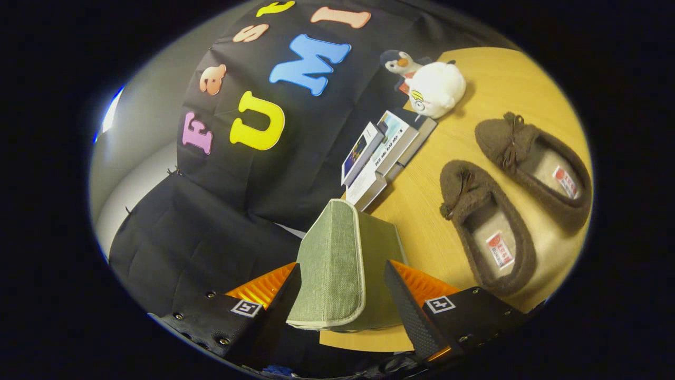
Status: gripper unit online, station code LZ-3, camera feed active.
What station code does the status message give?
LZ-3
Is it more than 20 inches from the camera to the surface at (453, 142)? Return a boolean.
False
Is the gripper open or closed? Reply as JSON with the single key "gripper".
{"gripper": "open"}
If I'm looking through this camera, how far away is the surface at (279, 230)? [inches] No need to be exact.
42
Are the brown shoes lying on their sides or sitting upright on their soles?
The brown shoes are sitting upright on their soles.
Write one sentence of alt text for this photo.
A fisheye view from a gripper shows a green fabric box, brown slip-on shoes, plush toys and books on a wooden table, with colorful letters on black cloth behind.
